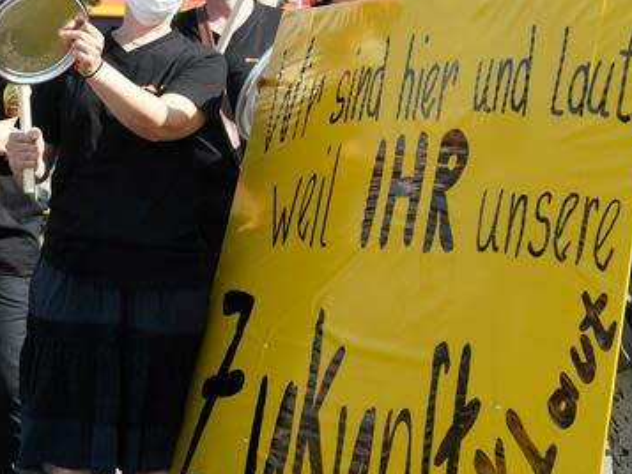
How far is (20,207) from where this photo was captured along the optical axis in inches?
464

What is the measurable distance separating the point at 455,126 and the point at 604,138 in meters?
0.77

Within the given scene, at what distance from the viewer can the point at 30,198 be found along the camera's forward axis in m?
11.8

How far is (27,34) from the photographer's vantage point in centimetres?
968

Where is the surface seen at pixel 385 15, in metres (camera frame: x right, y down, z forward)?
(0.17, -0.56, 9.63)

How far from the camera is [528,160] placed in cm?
864

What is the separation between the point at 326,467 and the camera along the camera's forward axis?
9.35 metres

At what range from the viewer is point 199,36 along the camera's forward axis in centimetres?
1250

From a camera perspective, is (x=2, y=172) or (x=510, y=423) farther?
(x=2, y=172)

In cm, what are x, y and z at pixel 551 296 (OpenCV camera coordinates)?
(52, 13, 838)

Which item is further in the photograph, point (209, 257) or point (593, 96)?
point (209, 257)

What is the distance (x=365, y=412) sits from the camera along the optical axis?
921 centimetres

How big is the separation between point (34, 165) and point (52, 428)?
2.37 ft

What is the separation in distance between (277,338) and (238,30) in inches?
94.1

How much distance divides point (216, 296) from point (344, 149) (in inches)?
30.0

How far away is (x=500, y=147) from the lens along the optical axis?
28.8 ft

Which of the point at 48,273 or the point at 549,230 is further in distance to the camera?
the point at 48,273

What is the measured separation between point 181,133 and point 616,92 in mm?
1923

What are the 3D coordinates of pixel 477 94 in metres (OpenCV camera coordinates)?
(0.38, -0.33, 8.95)

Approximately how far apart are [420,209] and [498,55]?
0.47 meters

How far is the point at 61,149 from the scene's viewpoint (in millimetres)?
10235
